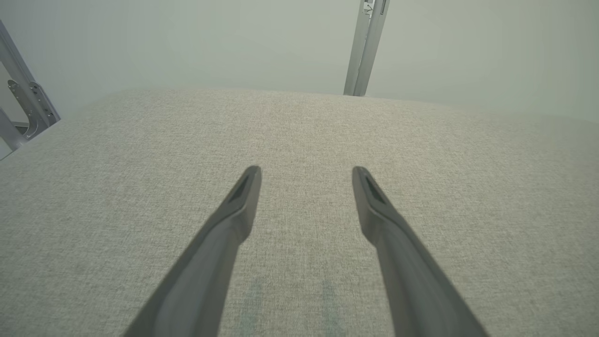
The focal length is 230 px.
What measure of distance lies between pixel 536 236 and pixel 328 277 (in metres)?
0.19

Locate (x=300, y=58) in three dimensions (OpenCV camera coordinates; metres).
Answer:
(0.003, -0.289, 0.651)

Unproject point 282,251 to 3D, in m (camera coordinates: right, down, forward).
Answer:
(-0.013, 0.069, 0.171)

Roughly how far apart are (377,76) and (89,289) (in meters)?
0.75

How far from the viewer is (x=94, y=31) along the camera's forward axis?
0.59m

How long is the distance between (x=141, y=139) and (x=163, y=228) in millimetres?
141

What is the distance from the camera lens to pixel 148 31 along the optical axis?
598mm

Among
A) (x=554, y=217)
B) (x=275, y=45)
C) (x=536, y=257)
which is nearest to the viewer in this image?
(x=536, y=257)

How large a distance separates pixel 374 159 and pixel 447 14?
1.929 feet

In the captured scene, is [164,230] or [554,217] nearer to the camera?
[164,230]

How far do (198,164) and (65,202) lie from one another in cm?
11.7

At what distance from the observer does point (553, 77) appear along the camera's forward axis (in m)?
0.68

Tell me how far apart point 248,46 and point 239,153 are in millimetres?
491

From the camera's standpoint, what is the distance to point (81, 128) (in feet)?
0.94

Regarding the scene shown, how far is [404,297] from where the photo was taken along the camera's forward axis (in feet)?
0.20

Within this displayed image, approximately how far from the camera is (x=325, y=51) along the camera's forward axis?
2.101ft

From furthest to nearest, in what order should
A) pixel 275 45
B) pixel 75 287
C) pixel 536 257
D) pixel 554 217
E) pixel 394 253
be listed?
1. pixel 275 45
2. pixel 554 217
3. pixel 536 257
4. pixel 75 287
5. pixel 394 253

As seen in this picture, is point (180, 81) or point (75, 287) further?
point (180, 81)

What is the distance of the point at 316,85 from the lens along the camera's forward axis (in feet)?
2.31

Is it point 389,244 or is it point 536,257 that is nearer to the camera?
point 389,244

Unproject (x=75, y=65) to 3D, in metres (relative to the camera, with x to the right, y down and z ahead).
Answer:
(-0.672, -0.280, 0.647)

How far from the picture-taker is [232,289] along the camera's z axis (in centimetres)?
15.0

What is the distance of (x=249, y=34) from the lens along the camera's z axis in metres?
0.61
